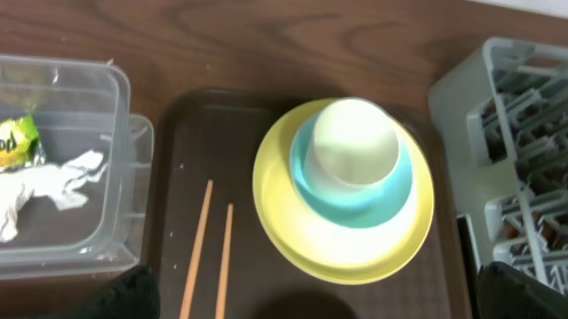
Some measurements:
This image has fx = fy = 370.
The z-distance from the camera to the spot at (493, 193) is 13 inches.
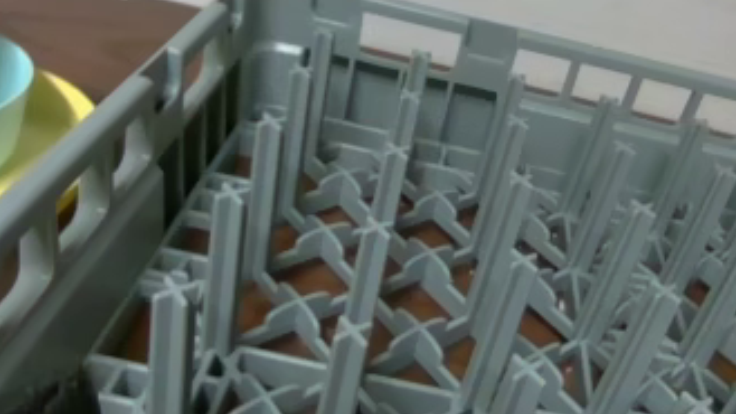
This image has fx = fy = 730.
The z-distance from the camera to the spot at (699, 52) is 22 inches.
